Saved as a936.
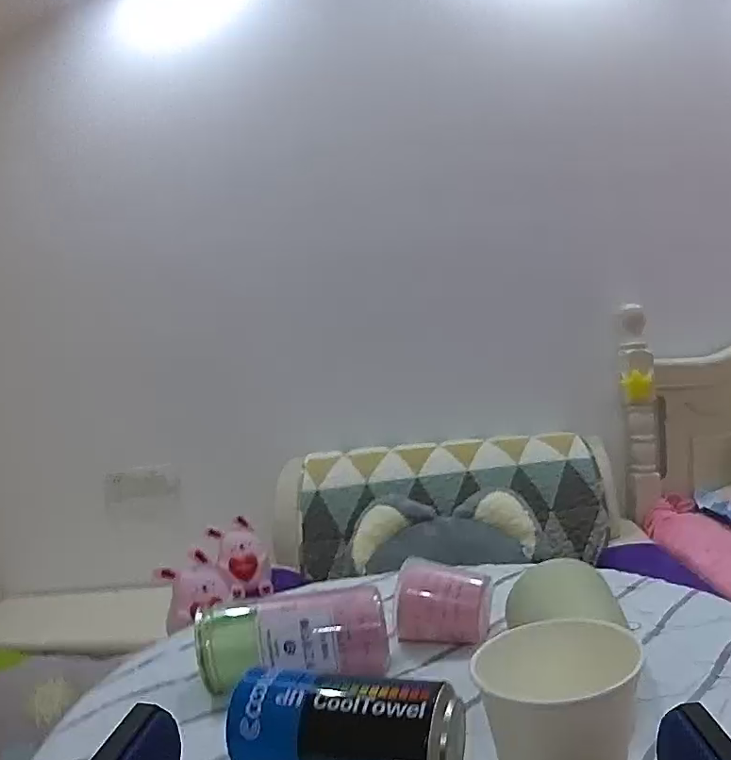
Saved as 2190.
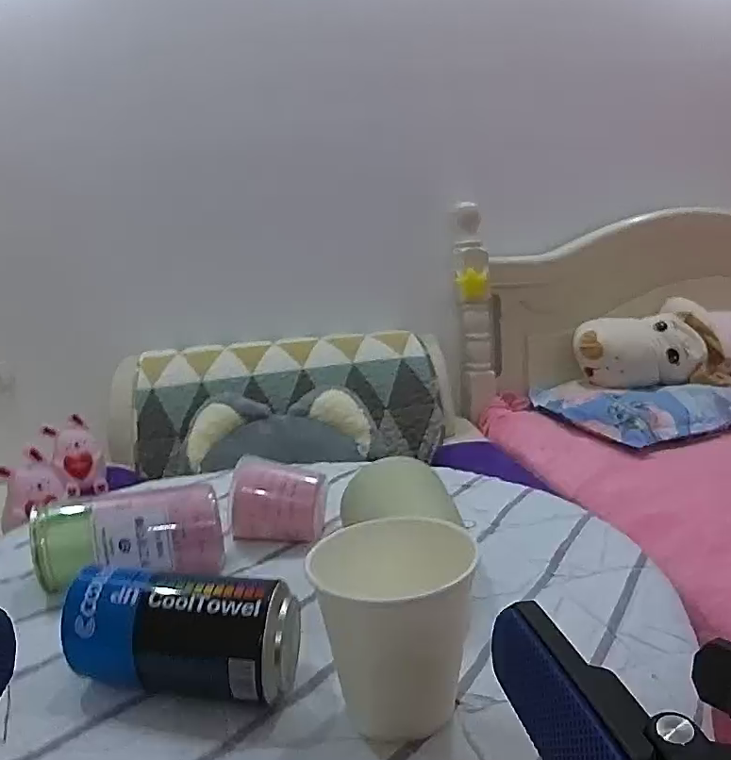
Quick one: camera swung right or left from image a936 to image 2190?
Right.
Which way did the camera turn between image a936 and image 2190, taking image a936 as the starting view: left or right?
Right.
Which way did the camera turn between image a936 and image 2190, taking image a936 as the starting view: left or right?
Right.
